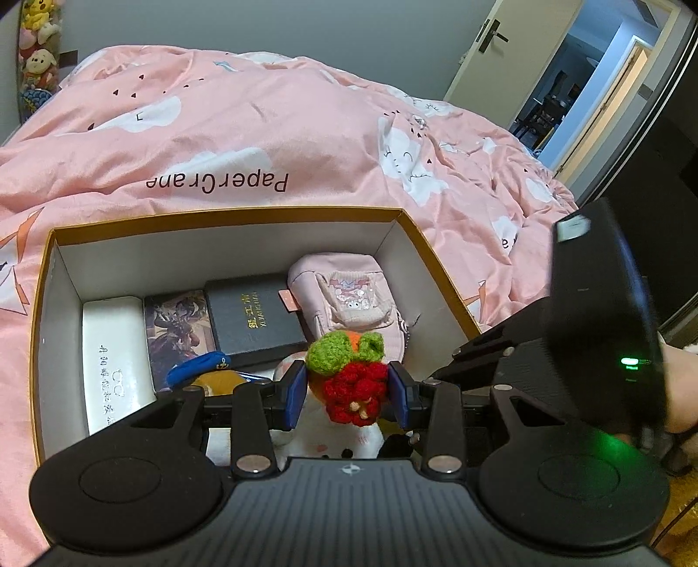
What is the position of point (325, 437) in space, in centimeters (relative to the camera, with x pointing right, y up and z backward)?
(-1.6, -9.1, -19.5)

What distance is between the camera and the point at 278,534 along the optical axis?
0.04 metres

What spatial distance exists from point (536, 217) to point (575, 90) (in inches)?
174.43

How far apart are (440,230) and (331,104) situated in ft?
0.83

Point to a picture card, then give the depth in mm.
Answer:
(175, 327), 239 mm

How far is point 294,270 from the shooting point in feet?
0.93

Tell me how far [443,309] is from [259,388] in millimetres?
200

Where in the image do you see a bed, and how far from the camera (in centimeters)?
(244, 131), 35.8 centimeters

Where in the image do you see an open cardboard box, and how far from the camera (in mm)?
[227, 214], 215 mm

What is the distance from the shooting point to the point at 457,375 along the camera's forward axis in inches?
7.65

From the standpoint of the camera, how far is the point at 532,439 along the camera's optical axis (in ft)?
0.21

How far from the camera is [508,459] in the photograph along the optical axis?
0.06 metres

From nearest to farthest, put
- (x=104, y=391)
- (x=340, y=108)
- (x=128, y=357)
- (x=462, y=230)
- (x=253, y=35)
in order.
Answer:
(x=104, y=391) < (x=128, y=357) < (x=340, y=108) < (x=462, y=230) < (x=253, y=35)

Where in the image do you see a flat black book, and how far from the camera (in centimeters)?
(253,319), 26.1 centimeters

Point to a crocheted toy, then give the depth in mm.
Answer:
(349, 371), 140 mm

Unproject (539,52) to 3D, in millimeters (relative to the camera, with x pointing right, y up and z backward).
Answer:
(1268, 1628, -1468)

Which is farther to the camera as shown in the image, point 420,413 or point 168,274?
point 168,274

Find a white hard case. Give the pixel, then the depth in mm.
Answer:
[114, 358], 198 mm

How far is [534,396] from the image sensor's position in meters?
0.13

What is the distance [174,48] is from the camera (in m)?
0.55

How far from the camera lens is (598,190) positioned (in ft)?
5.19

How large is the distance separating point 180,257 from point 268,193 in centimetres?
17.9
